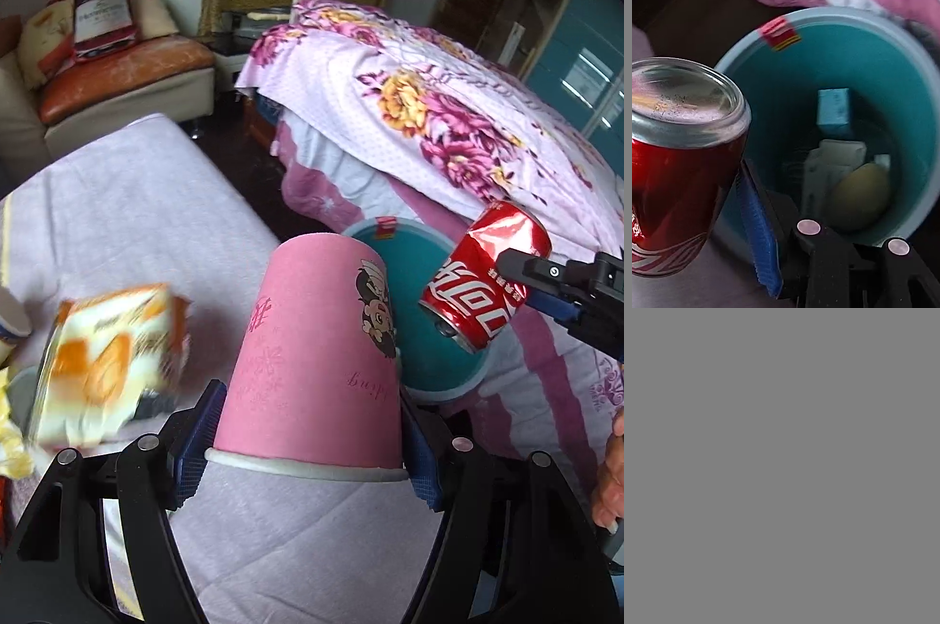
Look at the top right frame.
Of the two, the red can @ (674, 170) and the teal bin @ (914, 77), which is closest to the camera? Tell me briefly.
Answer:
I'd say the red can.
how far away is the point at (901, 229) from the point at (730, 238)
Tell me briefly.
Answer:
It comes to 13.7 centimeters.
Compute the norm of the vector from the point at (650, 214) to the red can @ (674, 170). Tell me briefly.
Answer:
About 2.5 centimeters.
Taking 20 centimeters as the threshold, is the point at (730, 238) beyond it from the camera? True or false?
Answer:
true
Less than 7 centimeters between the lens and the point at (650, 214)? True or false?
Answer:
false
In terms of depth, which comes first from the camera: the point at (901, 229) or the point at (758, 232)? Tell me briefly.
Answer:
The point at (758, 232) is in front.
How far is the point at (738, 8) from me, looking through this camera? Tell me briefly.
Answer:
Estimated at 93.3 centimeters.
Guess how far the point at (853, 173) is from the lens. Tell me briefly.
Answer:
It's about 40.8 centimeters away.
